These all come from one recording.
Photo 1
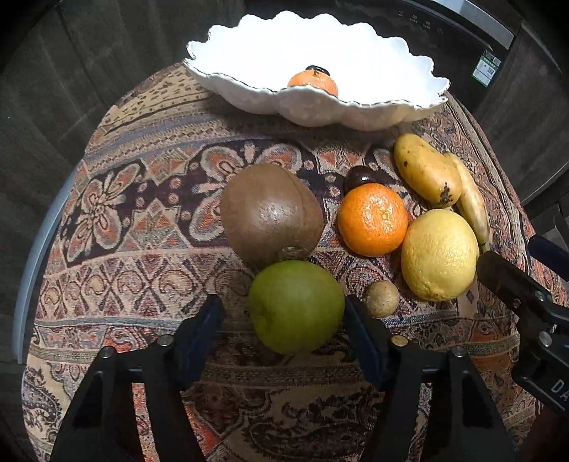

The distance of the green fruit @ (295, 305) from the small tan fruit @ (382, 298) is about 6 cm.
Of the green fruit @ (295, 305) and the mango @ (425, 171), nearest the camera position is the green fruit.
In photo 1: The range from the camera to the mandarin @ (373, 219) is 11 cm.
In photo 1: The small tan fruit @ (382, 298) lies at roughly 11 cm from the camera.
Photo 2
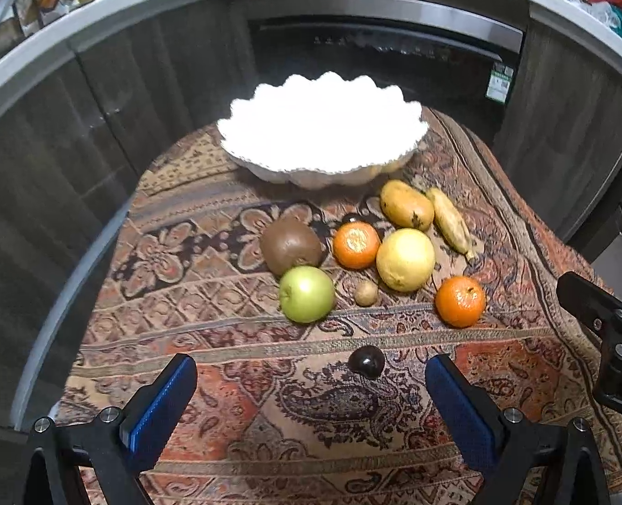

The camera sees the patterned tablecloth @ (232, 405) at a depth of 20 cm.
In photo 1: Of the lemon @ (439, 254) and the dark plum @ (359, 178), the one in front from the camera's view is the lemon.
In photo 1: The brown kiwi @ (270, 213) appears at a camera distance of 10 cm.
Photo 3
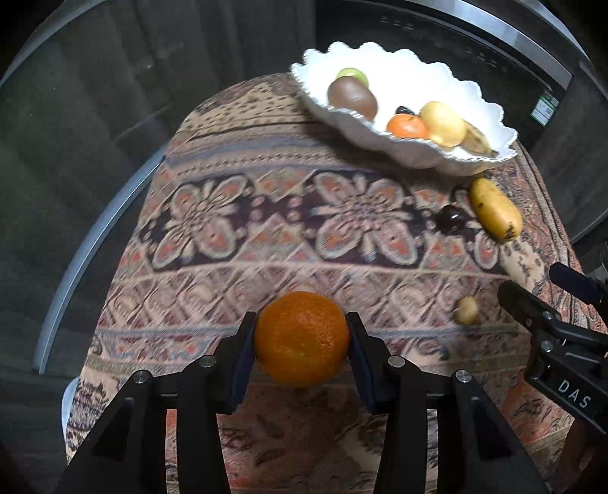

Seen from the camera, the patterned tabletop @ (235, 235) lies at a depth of 19 cm.
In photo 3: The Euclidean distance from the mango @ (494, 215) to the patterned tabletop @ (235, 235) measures 24 cm.
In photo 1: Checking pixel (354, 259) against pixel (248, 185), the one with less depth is pixel (248, 185).
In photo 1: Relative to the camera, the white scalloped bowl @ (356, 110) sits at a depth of 12 cm.
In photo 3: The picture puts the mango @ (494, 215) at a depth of 16 cm.
